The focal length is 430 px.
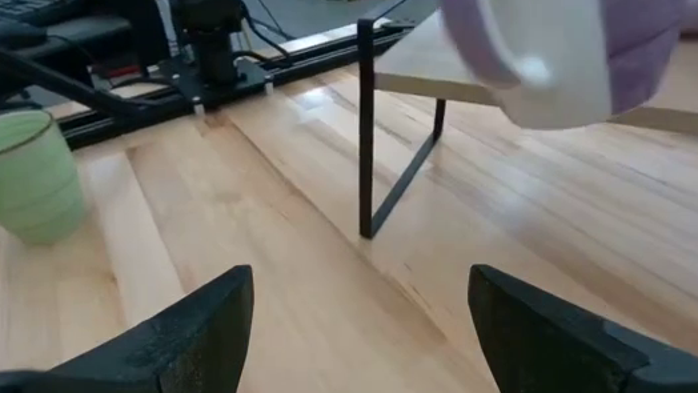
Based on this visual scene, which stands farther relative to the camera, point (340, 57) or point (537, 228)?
point (340, 57)

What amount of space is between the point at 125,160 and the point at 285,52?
0.317 metres

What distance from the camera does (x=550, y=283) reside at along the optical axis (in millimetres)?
326

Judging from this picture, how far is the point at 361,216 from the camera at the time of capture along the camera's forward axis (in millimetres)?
361

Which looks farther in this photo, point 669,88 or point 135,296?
point 135,296

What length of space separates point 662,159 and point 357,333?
0.364 metres

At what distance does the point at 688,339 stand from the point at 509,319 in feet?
0.902

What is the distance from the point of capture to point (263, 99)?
622 mm

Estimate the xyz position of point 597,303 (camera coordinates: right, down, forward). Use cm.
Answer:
(17.3, 7.5, 30.8)

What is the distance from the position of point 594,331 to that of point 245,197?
1.273ft

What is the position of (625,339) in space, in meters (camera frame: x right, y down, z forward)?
(0.043, 0.023, 0.069)

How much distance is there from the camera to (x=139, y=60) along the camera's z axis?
0.851m

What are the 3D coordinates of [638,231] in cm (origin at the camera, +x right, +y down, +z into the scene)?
(23.7, 2.9, 36.5)

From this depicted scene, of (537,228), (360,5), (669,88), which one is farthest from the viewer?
(360,5)

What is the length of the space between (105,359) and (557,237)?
0.367 metres

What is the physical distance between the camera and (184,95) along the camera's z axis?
58.9cm

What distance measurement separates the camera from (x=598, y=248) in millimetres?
351

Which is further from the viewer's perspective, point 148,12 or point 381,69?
point 148,12

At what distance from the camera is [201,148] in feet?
1.700

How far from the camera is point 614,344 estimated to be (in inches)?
2.64

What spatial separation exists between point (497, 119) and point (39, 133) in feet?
1.564

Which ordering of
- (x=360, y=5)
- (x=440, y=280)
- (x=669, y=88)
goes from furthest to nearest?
(x=360, y=5), (x=440, y=280), (x=669, y=88)

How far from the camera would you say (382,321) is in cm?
30.4
